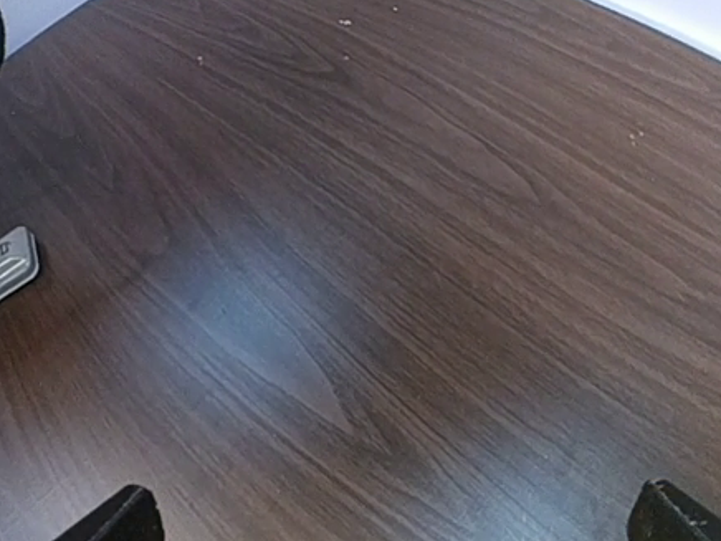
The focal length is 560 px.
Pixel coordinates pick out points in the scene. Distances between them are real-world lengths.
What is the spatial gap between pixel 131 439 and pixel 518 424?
21.7 cm

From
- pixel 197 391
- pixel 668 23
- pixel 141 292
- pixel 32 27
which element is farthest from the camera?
pixel 32 27

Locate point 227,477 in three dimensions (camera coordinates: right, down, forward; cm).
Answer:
(-7.2, 11.1, 28.3)

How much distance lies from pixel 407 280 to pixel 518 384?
9.0 cm

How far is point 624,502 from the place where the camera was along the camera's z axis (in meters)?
0.245

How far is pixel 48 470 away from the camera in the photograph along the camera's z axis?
11.58 inches

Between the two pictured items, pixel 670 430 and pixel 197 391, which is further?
pixel 197 391

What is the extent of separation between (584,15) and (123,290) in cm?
45.0

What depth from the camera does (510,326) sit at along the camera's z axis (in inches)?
12.07

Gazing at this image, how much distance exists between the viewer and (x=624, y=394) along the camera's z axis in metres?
0.274

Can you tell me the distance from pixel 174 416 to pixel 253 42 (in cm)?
34.6

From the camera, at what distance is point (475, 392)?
28.9 cm

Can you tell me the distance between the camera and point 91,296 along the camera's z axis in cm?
35.8

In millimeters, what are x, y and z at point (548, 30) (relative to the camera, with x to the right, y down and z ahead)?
(164, -209, 441)

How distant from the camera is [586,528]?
24.2 centimetres

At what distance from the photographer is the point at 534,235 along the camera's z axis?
335 mm

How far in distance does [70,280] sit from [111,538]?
33.5cm

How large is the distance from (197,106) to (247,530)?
0.334 meters

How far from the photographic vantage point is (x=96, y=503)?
28.1 centimetres

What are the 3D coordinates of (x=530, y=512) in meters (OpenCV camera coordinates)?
(0.082, 0.121, 0.253)

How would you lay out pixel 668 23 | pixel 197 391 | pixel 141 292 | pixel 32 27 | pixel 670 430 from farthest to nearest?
pixel 32 27 > pixel 668 23 > pixel 141 292 > pixel 197 391 > pixel 670 430

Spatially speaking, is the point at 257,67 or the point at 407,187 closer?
the point at 407,187

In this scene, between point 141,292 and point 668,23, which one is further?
point 668,23
